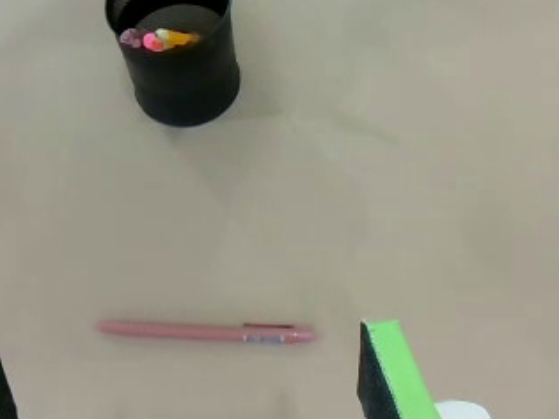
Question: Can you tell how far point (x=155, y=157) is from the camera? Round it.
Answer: Roughly 18 in.

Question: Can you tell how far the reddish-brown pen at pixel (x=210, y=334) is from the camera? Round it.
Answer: Roughly 16 in.

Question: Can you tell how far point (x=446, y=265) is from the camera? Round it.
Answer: Roughly 17 in.

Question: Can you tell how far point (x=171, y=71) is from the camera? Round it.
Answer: Roughly 16 in.

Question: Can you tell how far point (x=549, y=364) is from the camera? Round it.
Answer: Roughly 16 in.

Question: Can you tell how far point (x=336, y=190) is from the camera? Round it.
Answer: Roughly 18 in.

